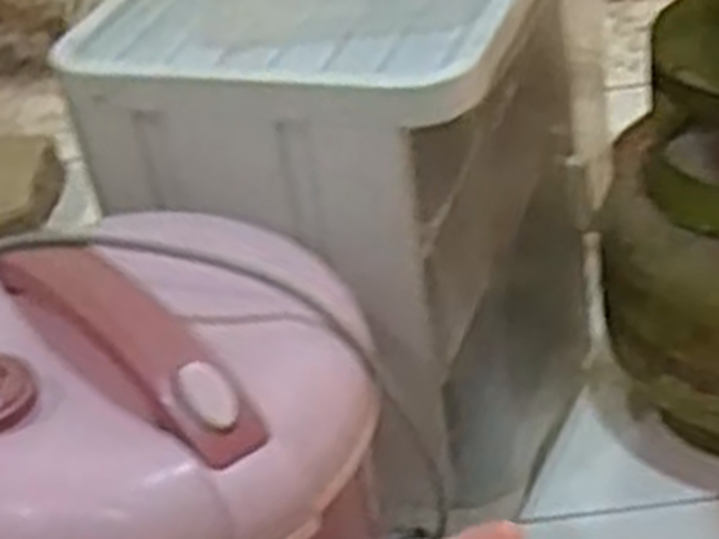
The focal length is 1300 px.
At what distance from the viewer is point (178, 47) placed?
787 mm

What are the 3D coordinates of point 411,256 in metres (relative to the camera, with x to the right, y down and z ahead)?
(0.031, -0.007, 0.773)

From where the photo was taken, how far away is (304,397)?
619 millimetres

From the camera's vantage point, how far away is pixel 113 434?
618mm

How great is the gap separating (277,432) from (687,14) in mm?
449

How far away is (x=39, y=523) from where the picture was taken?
0.607 m

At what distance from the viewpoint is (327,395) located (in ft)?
2.055

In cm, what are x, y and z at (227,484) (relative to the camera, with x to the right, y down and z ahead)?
(-5.9, 9.7, 58.5)

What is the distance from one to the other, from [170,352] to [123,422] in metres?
0.041

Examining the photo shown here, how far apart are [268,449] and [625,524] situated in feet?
1.214

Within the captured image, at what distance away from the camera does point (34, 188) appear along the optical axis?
1282 millimetres

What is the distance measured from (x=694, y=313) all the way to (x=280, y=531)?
0.355 metres

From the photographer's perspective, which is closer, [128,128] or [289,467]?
[289,467]

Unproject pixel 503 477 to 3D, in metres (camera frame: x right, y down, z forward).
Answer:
(0.102, 0.147, 0.909)

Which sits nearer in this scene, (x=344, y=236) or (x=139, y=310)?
(x=139, y=310)

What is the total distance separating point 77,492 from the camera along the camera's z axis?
60.8cm

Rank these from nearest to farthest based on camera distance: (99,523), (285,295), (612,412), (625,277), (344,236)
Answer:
(99,523), (285,295), (344,236), (625,277), (612,412)

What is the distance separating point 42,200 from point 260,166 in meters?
0.560

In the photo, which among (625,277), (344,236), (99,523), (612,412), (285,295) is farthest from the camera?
(612,412)

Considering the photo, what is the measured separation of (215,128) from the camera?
2.523 ft

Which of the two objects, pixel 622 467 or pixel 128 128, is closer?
pixel 128 128

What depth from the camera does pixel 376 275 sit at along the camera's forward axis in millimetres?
789

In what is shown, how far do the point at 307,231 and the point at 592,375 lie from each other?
12.35 inches
